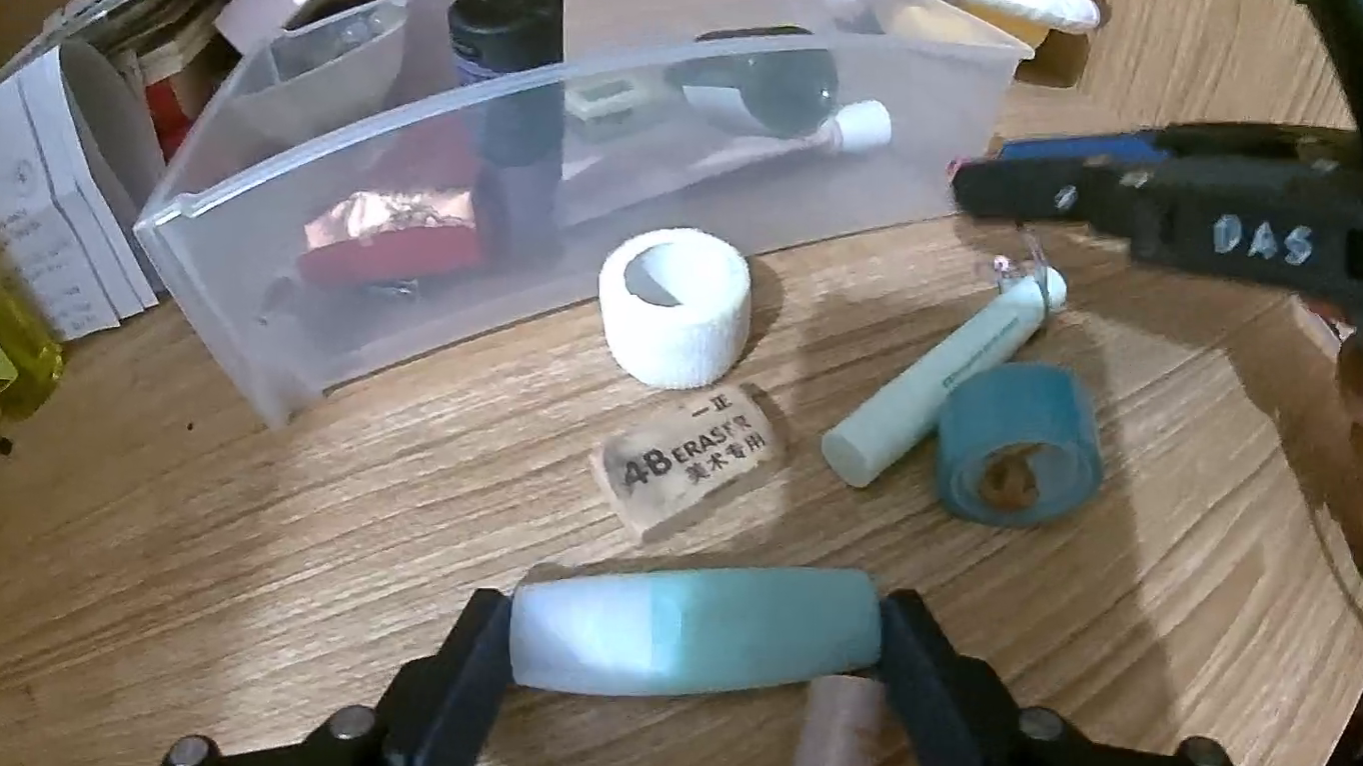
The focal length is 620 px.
Point to an eraser, then give the depth in m. If something is missing from the image, reply "unknown".
=> column 693, row 460, 0.132 m
Locate a black bottle and estimate the distance from the camera (m). If something is missing from the image, reply "unknown".
=> column 508, row 65, 0.109 m
Locate a blue tape roll with one point. If something is missing from the image, reply "unknown".
=> column 1018, row 447
